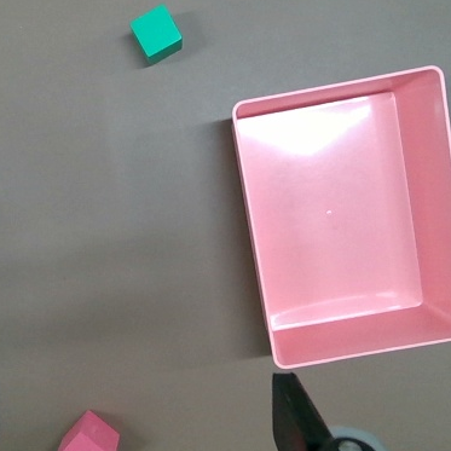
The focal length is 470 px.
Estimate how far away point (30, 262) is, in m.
0.656
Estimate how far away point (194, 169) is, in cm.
63.8
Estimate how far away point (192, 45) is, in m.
0.621
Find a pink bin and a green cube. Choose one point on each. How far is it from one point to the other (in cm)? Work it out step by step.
Pink bin: pixel (347, 166), depth ≈ 63.0 cm
Green cube: pixel (156, 33), depth ≈ 57.7 cm
Difference in the image plane ≈ 30.2 cm
Depth difference = 63.0 - 57.7 = 5.3 cm
Distance = √(difference in the image plane² + depth difference²) = √(30.2² + 5.3²) = 30.7 cm
